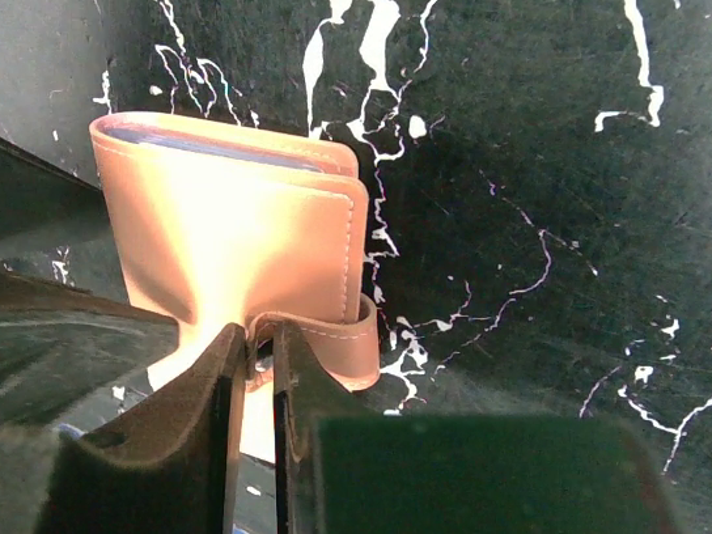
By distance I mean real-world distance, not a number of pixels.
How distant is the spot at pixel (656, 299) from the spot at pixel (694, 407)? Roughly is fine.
28 mm
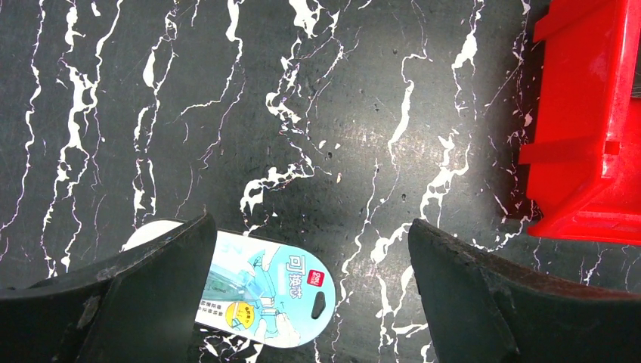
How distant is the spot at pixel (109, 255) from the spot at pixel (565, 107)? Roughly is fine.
343 mm
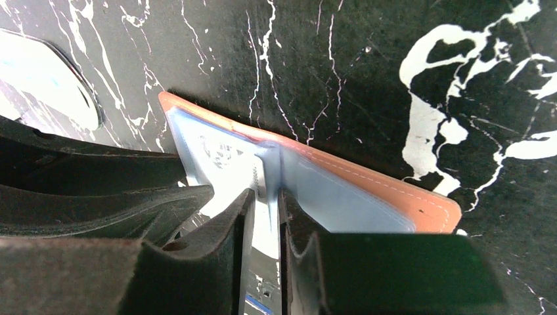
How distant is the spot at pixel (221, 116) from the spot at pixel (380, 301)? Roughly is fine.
125 mm
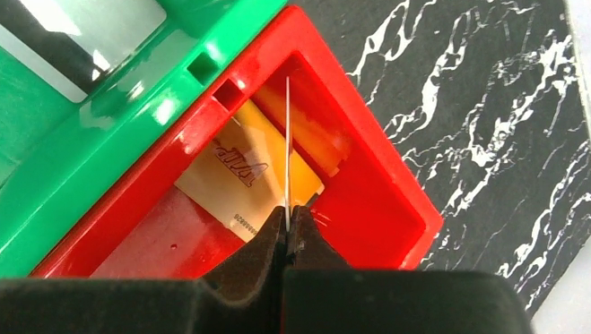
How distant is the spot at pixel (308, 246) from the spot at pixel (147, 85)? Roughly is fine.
63 mm
